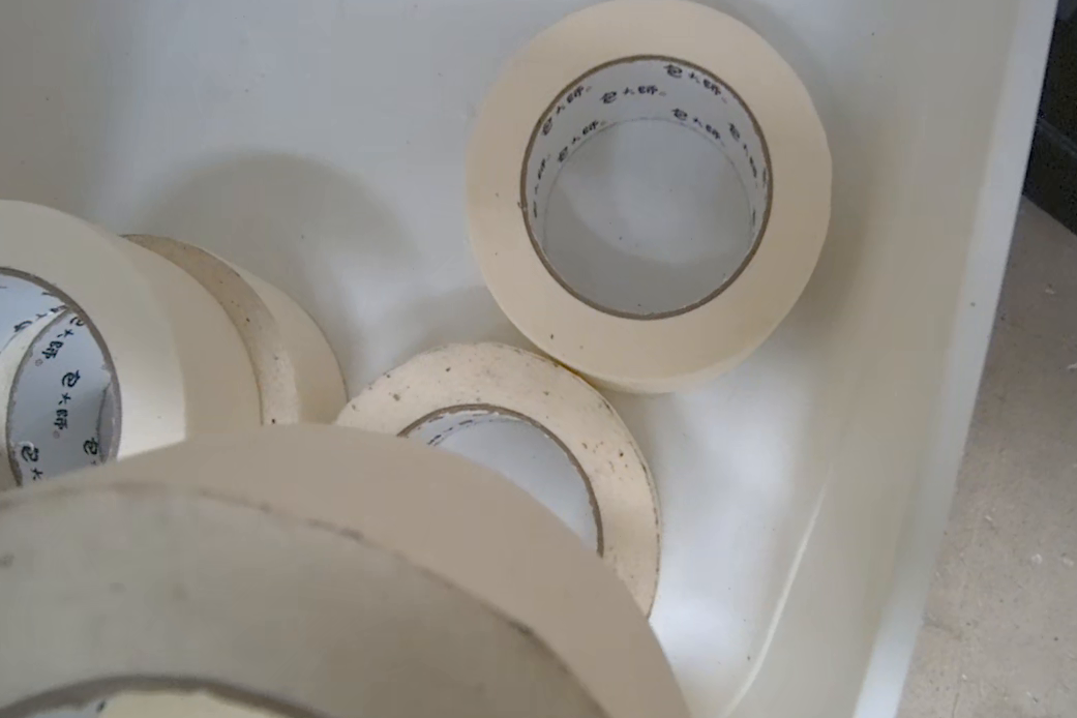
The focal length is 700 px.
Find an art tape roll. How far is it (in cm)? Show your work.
Position in the image: (639, 60)
Opposite edges: (542, 348), (752, 32)
Size in pixels = sqrt((752 - 542)^2 + (348 - 32)^2) = 379 px
Physical size ≈ 11.6 cm
Depth = focal length * physical size / size in pixels = 700 * 11.6 / 379 = 21.4 cm
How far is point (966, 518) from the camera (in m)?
0.252
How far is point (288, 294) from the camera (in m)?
0.250
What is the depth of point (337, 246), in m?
0.262
